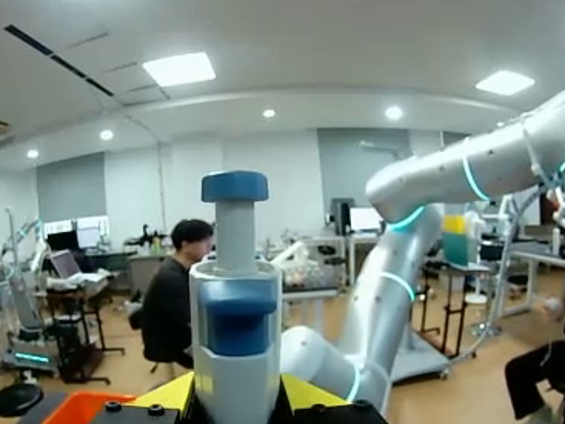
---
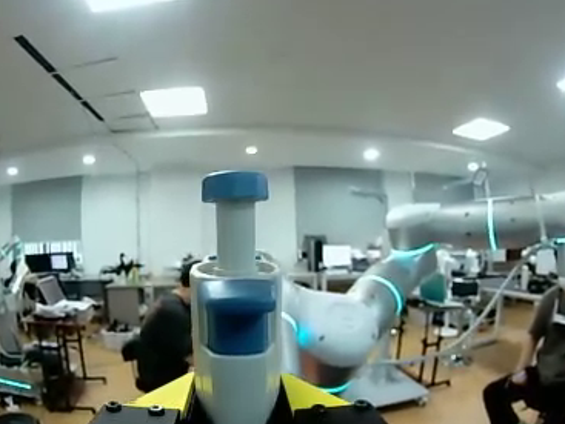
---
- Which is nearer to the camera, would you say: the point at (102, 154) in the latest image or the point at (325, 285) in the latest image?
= point at (102, 154) in the latest image
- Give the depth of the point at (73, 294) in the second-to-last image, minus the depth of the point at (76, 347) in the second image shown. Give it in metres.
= -1.02
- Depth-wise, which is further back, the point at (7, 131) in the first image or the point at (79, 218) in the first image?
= point at (79, 218) in the first image
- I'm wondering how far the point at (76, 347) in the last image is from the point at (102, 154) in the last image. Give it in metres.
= 2.58
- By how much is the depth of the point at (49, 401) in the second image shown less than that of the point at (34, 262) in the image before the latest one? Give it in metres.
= 0.75
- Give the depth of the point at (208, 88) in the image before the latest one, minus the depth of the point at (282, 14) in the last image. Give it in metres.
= 1.70
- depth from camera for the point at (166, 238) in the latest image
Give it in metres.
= 4.90
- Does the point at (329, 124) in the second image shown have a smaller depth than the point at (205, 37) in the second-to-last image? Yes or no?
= no
